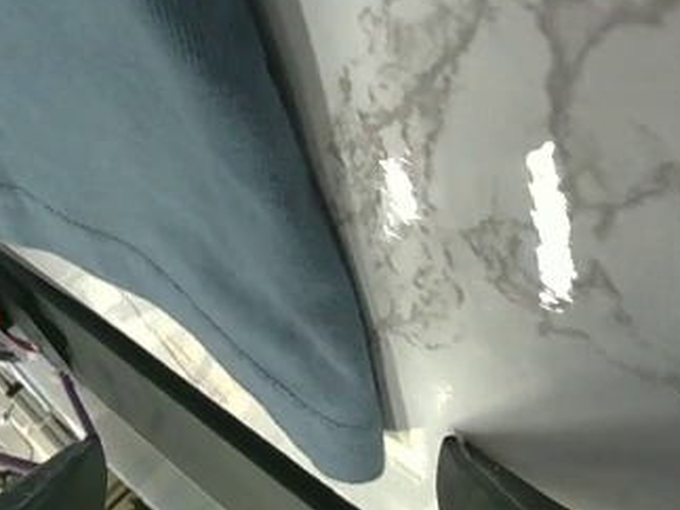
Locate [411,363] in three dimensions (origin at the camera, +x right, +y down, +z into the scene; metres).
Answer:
(0.012, 0.018, 0.139)

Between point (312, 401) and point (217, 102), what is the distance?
2.74 inches

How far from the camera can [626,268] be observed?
0.085 metres

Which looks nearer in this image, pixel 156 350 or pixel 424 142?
pixel 424 142

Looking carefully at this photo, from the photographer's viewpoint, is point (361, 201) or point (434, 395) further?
point (434, 395)

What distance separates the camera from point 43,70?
149mm

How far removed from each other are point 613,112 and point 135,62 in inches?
2.90

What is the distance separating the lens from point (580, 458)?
0.388 ft

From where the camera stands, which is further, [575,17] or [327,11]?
[327,11]

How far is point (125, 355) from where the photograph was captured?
0.350 metres

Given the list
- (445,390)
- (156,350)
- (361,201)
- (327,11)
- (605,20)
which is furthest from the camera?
(156,350)

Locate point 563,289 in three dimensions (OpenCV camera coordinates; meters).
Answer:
(0.025, 0.004, 0.095)

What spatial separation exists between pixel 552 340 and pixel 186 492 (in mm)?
432

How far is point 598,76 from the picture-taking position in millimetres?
72

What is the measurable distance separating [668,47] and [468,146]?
0.027m

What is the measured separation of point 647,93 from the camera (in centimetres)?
6.9

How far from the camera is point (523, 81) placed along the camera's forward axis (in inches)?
3.08

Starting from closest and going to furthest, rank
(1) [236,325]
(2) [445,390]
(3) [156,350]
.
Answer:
1. (2) [445,390]
2. (1) [236,325]
3. (3) [156,350]

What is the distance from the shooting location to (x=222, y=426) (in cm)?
30.3

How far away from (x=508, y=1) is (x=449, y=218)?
0.033 m

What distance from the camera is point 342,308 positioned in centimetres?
13.4

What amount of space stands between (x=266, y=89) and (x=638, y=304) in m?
0.051

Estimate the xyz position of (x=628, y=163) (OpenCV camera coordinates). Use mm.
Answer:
(25, -8, 76)
